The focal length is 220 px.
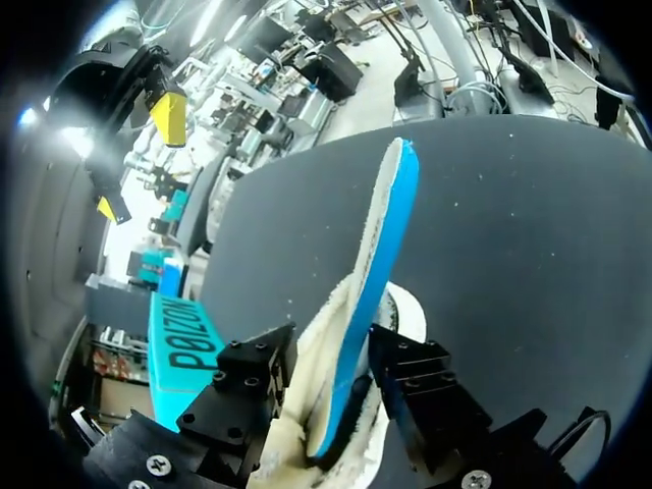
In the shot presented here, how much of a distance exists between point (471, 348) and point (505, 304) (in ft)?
0.137

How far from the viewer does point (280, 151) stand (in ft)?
6.785

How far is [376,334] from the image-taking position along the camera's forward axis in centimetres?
9.6

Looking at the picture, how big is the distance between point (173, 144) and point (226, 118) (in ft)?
12.802

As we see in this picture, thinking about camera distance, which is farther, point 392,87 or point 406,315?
point 392,87

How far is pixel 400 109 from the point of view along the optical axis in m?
0.801

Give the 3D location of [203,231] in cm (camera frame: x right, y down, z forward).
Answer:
(-71.4, -10.4, 104.2)

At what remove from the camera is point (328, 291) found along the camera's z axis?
230 mm

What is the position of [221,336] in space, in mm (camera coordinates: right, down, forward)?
(-232, 182, 385)

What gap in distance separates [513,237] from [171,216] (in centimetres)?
297.4

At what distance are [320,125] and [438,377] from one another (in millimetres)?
2026

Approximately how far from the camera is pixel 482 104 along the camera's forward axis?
594 millimetres

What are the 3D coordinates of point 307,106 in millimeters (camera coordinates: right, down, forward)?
(-219, -1275, 1593)

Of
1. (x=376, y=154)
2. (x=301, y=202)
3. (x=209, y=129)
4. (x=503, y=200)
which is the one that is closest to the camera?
(x=503, y=200)

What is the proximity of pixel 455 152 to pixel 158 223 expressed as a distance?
17.210 ft

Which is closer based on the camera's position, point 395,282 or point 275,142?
point 395,282

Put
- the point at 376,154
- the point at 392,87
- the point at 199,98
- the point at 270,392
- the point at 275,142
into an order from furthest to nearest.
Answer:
the point at 275,142
the point at 392,87
the point at 199,98
the point at 376,154
the point at 270,392

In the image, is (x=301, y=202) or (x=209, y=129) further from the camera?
(x=209, y=129)

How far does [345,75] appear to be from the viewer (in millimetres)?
1552

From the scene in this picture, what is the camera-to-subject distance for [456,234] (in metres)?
0.156

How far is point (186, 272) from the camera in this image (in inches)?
42.47

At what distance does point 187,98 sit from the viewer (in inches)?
40.05

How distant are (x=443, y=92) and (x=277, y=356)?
1.018 metres
